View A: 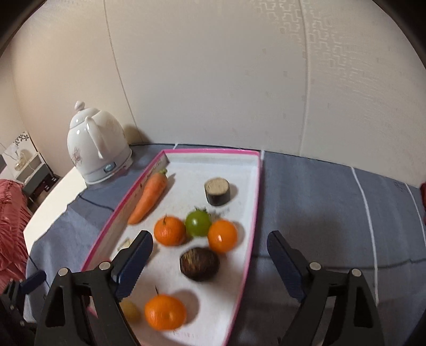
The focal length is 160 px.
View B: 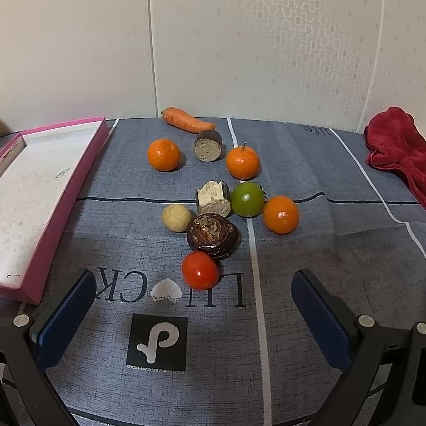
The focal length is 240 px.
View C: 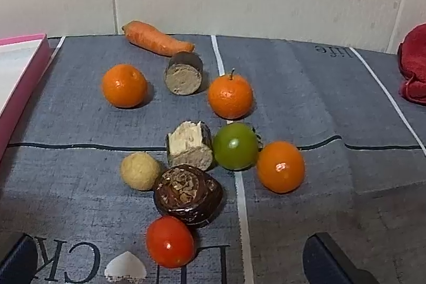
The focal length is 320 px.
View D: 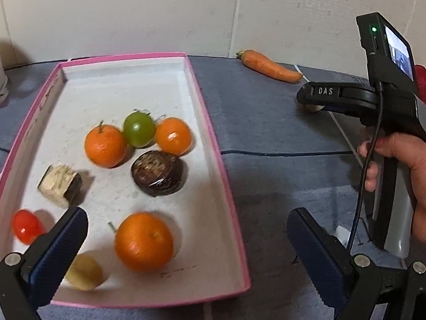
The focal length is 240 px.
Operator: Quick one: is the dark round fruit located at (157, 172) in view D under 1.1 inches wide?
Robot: No
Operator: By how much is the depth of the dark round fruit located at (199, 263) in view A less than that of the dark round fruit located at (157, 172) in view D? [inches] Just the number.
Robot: 1.4
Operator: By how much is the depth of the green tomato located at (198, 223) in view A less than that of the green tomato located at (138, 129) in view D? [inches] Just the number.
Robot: 1.3
